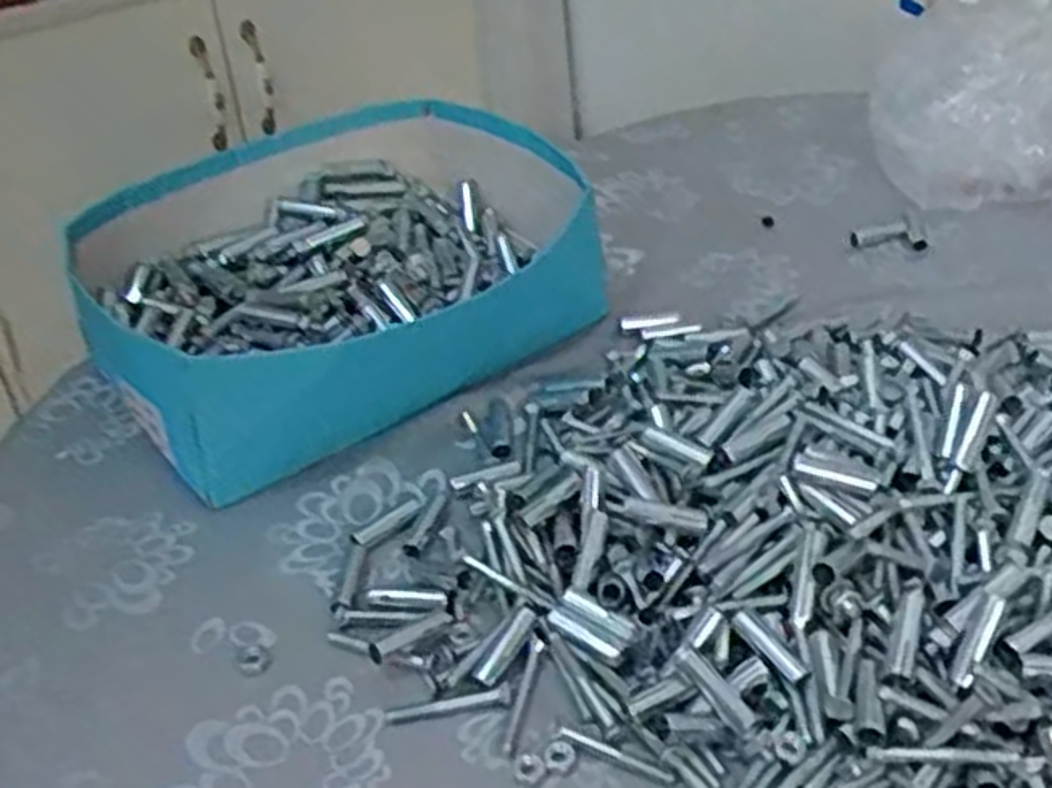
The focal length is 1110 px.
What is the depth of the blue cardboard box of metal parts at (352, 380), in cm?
68.8
